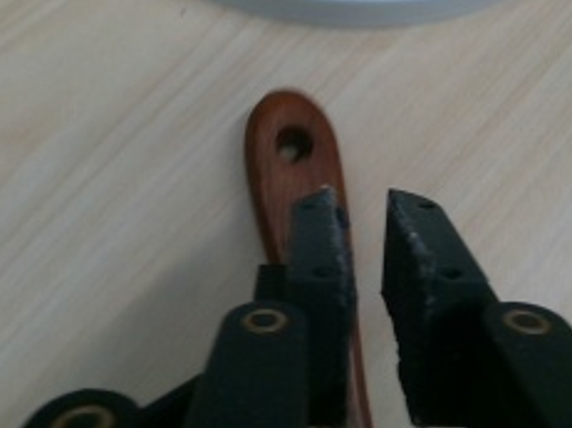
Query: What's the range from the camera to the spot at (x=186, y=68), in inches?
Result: Roughly 6 inches.
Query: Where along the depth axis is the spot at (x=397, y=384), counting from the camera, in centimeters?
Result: 13 centimeters.
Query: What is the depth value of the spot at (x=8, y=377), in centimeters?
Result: 13 centimeters, roughly.
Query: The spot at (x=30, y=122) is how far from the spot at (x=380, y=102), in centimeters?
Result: Straight line: 10 centimeters.
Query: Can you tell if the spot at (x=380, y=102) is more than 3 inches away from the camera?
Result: yes
